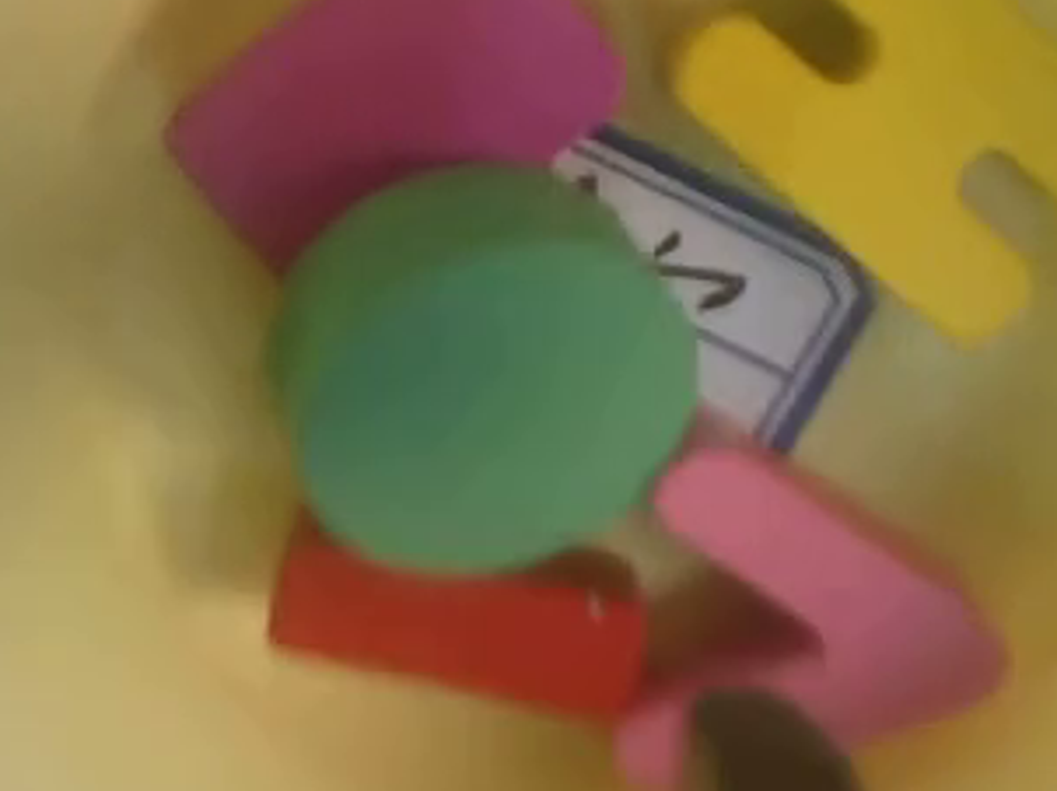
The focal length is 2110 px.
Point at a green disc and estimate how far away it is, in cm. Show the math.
Location: (488, 369)
Edge pixels: (400, 182), (559, 552)
Apparent size = sqrt((559 - 400)^2 + (552 - 182)^2) = 403 px
Actual size ≈ 3.3 cm
Depth = focal length * actual size / apparent size = 2110 * 3.3 / 403 = 17.3 cm
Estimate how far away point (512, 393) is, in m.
0.164
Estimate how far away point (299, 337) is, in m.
0.164
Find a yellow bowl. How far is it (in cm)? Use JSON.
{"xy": [43, 733], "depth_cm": 16.7}
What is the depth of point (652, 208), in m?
0.181
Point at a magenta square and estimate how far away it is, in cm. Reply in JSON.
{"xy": [393, 54], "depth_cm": 16.7}
